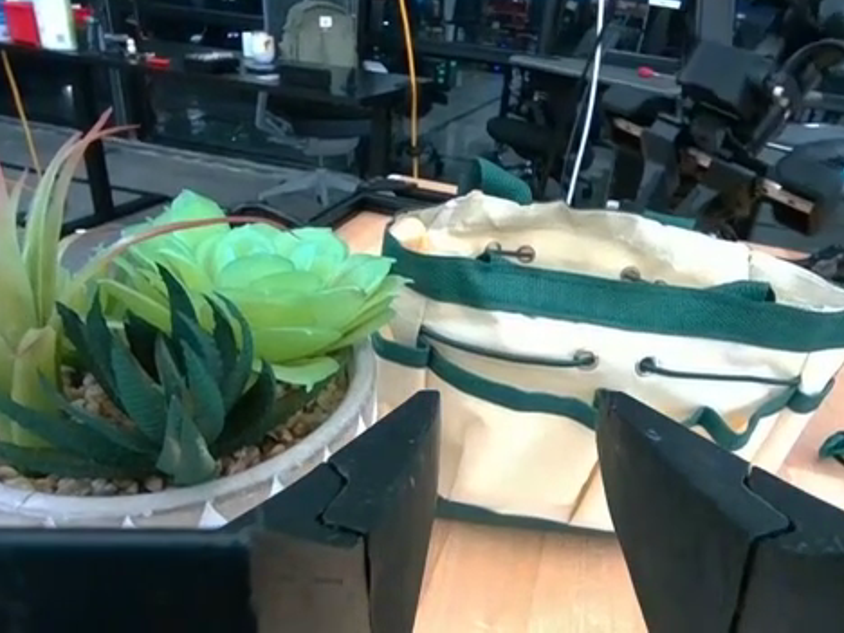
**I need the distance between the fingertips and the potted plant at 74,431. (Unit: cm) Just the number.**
11.2

